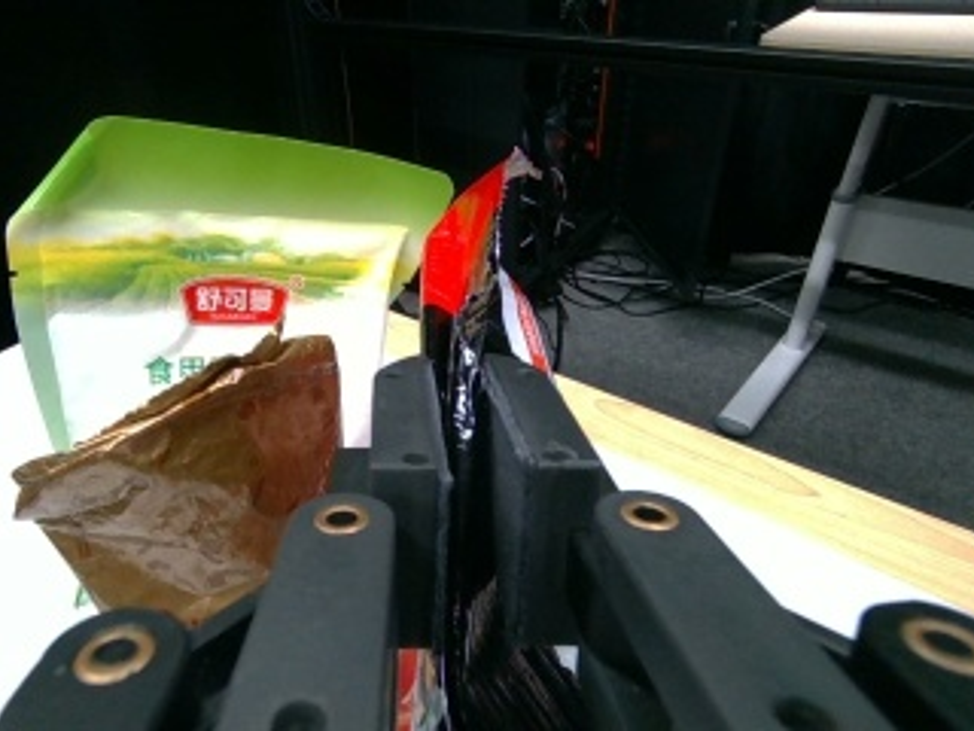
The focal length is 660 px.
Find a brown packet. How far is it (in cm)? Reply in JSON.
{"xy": [162, 504], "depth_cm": 16.3}
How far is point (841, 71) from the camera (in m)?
0.80
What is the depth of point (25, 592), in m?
0.32
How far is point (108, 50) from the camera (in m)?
1.15
